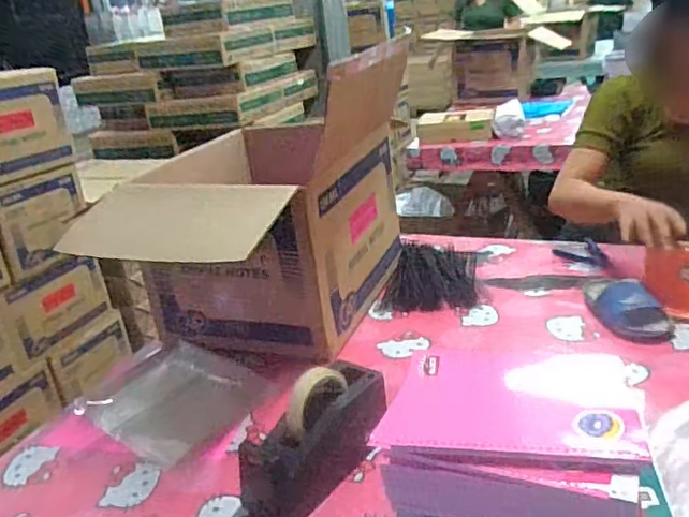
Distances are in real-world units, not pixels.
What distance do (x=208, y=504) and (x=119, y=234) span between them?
1.434ft

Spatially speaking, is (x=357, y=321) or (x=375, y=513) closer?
(x=375, y=513)

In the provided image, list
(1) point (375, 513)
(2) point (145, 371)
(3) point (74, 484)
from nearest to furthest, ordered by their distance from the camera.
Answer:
(1) point (375, 513) < (3) point (74, 484) < (2) point (145, 371)

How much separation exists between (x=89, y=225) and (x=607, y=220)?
0.963 m

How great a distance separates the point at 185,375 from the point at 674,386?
727 mm

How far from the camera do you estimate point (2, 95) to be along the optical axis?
194.7 cm

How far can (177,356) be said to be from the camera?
41.02 inches

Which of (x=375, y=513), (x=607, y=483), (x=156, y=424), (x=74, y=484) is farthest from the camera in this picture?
(x=156, y=424)

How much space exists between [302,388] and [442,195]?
2.163 m

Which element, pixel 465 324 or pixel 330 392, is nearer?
pixel 330 392

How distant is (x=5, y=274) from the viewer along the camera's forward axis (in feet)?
6.665

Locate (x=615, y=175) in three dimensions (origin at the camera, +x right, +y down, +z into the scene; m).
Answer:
(0.604, -0.185, 1.369)

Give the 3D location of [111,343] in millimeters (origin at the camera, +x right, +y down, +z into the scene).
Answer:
(-950, 347, 2499)

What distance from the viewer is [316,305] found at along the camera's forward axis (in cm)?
95.7

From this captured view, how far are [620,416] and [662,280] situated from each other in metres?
0.572

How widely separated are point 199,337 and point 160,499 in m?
0.347

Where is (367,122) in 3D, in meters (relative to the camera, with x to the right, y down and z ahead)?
(0.039, -0.231, 1.046)

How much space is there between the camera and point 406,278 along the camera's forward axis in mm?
1180

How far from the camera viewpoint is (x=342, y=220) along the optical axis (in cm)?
101.6

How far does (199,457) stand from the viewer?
0.824 meters

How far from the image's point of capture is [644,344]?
0.940 meters

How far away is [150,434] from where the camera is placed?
34.43 inches
